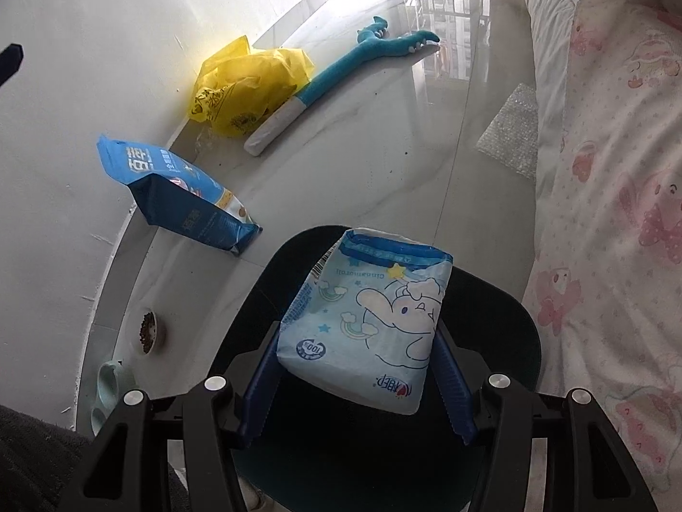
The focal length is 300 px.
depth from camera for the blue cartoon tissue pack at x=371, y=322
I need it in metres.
Around 0.108 m
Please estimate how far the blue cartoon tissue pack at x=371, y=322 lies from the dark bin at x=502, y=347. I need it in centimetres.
Around 13.2 cm
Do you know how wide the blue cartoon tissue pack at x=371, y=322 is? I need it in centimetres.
Around 5.8 cm
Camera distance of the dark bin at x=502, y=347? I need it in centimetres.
Around 18.5 cm
